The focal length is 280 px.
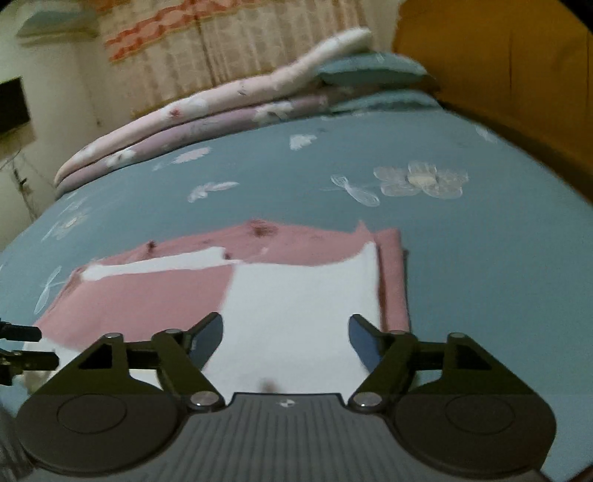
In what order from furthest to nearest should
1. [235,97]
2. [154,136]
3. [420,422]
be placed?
[154,136]
[235,97]
[420,422]

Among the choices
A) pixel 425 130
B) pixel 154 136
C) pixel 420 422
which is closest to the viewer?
pixel 420 422

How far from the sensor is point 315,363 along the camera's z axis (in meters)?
0.166

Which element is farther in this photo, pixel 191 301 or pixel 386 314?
pixel 191 301

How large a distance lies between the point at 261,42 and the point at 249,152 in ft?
6.543

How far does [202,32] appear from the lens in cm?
172.1

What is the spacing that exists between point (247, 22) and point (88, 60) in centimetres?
160.9

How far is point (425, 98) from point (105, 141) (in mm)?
1137

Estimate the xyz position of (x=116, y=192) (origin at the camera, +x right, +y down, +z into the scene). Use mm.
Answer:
(-482, -178, 656)

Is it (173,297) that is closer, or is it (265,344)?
(265,344)

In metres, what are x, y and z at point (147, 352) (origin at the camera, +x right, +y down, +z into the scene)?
(-0.048, 0.033, 0.082)

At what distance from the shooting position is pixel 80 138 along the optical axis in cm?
173.8

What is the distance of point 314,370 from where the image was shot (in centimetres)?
16.0

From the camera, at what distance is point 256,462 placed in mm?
39

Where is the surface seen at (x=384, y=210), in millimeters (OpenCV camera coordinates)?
(103, -49, 281)

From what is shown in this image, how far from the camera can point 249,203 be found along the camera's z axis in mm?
369

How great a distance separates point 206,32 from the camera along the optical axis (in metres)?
1.718

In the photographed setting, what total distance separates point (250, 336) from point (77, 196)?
112.4 centimetres

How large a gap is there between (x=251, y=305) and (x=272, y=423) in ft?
0.555

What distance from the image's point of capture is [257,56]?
6.159 feet

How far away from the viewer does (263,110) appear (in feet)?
2.277

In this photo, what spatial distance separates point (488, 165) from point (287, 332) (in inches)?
13.72

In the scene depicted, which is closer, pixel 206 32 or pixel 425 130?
pixel 425 130
